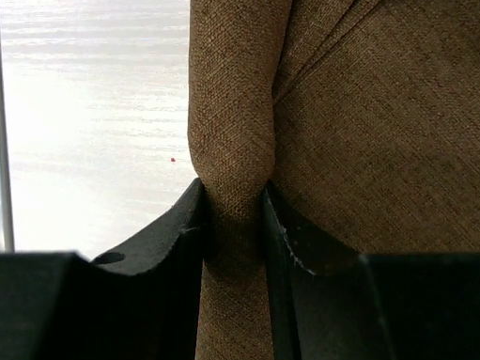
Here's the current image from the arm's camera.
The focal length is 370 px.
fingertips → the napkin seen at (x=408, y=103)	7 cm
